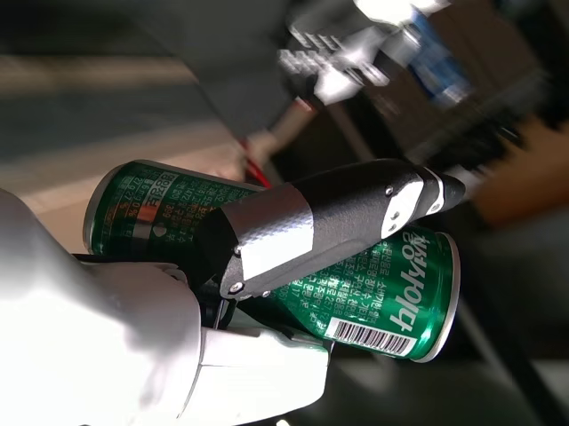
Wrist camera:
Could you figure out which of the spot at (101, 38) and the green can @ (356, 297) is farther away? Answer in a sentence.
I'd go with the spot at (101, 38).
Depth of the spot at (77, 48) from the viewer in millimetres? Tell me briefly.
Close to 226 mm.
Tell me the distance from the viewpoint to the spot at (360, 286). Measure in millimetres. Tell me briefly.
Somewhere near 118 mm.
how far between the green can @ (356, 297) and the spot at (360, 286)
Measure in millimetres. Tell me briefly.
About 4 mm.
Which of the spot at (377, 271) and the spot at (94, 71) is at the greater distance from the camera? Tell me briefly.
The spot at (94, 71), I'd say.
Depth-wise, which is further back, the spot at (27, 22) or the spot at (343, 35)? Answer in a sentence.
The spot at (343, 35) is deeper.
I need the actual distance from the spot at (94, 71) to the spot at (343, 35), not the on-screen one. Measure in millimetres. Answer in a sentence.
I'd say 219 mm.
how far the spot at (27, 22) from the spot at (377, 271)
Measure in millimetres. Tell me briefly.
Roughly 227 mm in a straight line.
